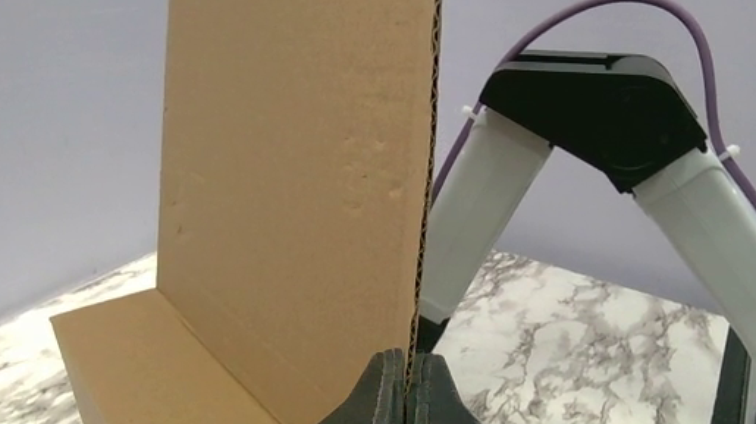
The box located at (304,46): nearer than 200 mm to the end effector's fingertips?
yep
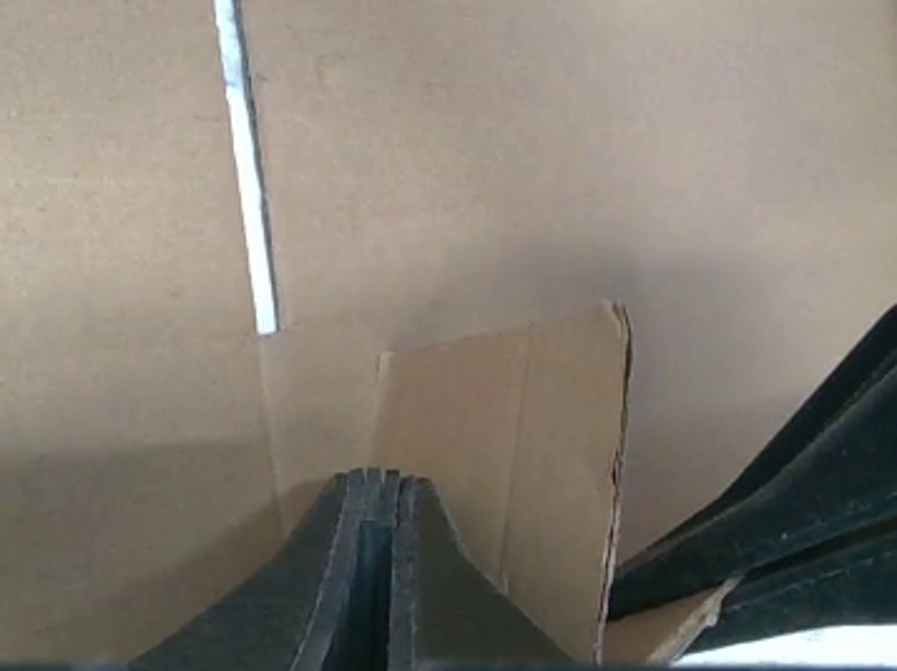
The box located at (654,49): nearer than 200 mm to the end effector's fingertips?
yep
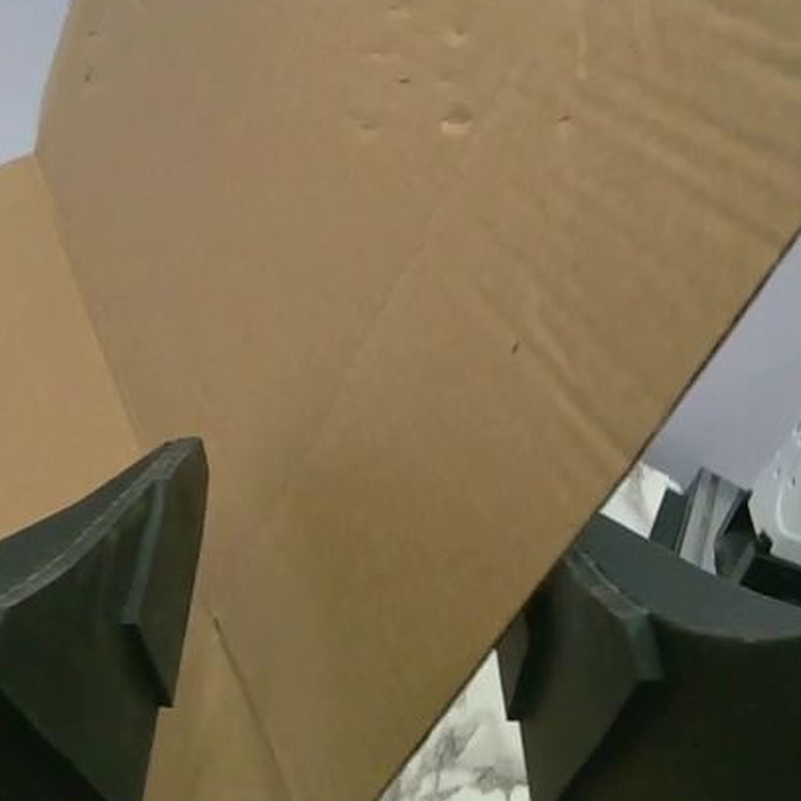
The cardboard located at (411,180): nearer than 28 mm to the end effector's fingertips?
nope
